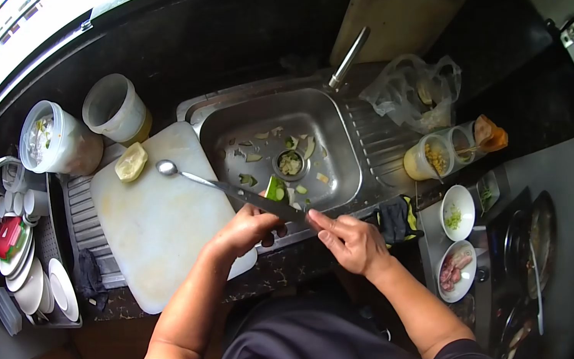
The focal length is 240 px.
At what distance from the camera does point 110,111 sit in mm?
478

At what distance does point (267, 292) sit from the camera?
0.53m

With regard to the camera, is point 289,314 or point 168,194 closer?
point 289,314

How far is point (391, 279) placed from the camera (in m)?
0.36

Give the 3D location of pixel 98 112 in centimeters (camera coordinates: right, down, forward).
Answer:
(-48.7, -17.2, 44.4)

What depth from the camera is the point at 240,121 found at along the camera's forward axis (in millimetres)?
754

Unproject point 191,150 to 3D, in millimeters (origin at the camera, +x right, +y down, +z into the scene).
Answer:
(-226, -69, 525)

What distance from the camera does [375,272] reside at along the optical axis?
1.228 feet

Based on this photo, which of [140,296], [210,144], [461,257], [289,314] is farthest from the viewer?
[210,144]

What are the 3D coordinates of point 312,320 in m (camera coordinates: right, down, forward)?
(0.042, 0.229, 0.334)

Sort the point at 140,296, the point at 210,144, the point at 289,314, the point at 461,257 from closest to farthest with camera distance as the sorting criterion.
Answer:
1. the point at 289,314
2. the point at 140,296
3. the point at 461,257
4. the point at 210,144

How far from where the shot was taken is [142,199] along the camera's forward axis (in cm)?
49.4

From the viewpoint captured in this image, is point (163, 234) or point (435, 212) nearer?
point (163, 234)

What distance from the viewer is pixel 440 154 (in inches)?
22.86

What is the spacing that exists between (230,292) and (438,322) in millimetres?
459

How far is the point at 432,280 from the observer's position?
539mm

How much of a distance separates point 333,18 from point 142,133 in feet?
1.88

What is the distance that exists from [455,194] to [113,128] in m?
0.90

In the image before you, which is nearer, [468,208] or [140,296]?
[140,296]

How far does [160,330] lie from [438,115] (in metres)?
0.84

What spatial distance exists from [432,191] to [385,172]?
6.69 inches

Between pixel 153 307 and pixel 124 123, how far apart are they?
17.20 inches

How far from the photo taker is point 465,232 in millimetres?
532
